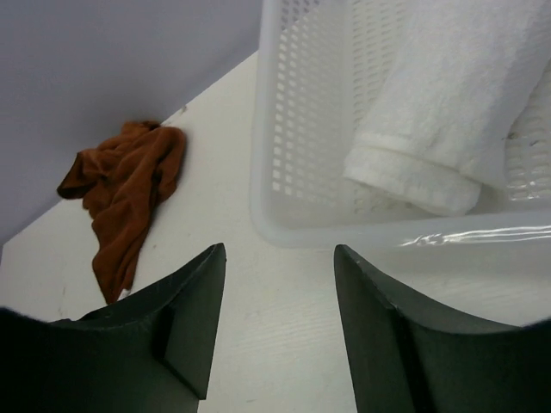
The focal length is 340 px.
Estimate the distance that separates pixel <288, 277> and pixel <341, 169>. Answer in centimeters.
~12.3 cm
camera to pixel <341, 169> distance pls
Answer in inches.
~13.2 in
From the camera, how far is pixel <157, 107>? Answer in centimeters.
~54.4 cm
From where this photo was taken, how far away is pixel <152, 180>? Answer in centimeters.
~47.7 cm
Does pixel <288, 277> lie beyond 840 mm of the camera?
nope
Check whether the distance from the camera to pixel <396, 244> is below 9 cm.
nope
